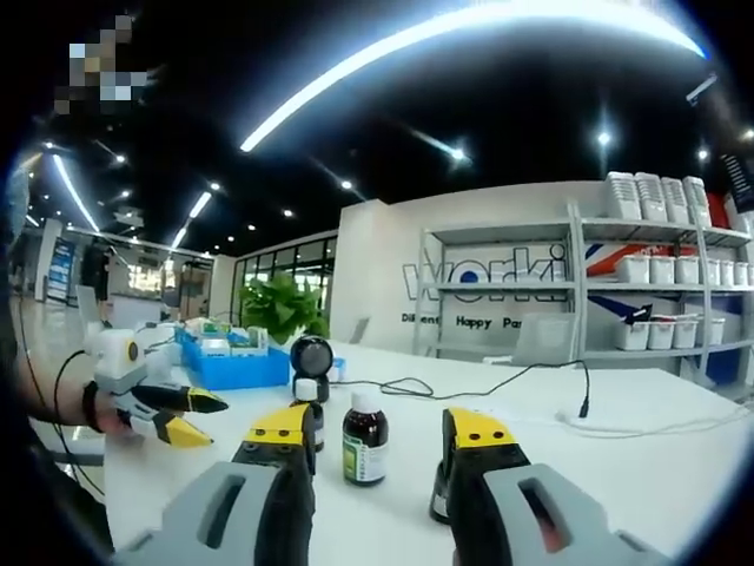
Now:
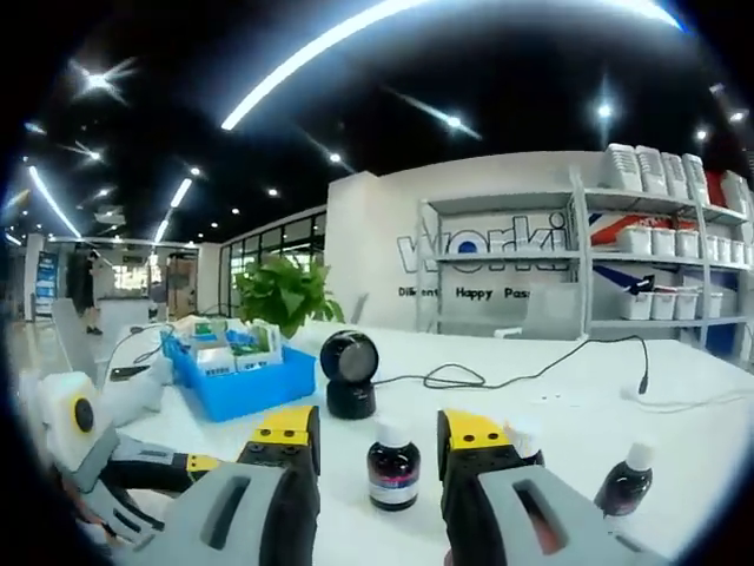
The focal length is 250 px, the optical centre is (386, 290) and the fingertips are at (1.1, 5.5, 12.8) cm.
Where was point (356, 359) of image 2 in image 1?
[315, 357]
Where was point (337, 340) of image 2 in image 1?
[303, 340]
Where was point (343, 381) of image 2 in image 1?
[304, 373]
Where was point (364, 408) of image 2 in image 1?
[318, 396]
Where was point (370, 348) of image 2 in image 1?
[327, 350]
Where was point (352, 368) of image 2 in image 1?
[311, 364]
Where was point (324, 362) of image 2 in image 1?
[292, 358]
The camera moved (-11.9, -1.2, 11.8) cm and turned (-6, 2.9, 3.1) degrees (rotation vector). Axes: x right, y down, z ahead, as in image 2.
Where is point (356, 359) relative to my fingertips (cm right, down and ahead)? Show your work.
In image 1: (315, 357)
Lens distortion: too large to triangulate
Depth by eye: about 36.9 cm
Right of the camera: about -4.6 cm
Down from the camera: about 10.4 cm
Offset = (right, down, depth) - fingertips = (-4.6, 10.4, 36.9) - (1.1, 5.5, 12.8) = (-5.7, 4.9, 24.1) cm
Would closing now pinch that exact spot? no
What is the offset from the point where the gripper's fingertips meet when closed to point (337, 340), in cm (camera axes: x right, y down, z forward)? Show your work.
In image 1: (303, 340)
Lens distortion: too large to triangulate
Depth by eye: about 37.1 cm
Right of the camera: about -7.5 cm
Down from the camera: about 7.5 cm
Offset = (right, down, depth) - fingertips = (-7.5, 7.5, 37.1) - (1.1, 5.5, 12.8) = (-8.6, 2.0, 24.3) cm
Would closing now pinch that exact spot? no
